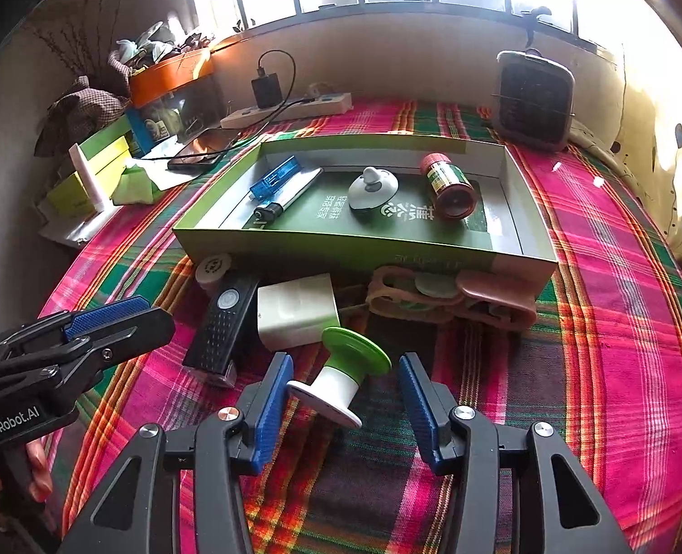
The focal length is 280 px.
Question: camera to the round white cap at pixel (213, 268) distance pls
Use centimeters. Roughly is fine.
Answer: Looks like 16 cm.

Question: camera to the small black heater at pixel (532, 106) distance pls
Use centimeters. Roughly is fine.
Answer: Looks like 25 cm.

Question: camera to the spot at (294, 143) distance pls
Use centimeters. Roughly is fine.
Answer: Looks like 26 cm.

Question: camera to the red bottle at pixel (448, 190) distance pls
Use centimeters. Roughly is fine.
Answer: Looks like 17 cm.

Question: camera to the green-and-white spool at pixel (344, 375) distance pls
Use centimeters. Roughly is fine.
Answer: Looks like 10 cm.

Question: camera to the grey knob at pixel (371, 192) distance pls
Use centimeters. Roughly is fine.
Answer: Looks like 19 cm.

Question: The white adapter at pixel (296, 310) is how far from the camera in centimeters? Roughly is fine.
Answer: Estimated at 13 cm.

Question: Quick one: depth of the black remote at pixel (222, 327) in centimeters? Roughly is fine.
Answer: It's 13 cm away.

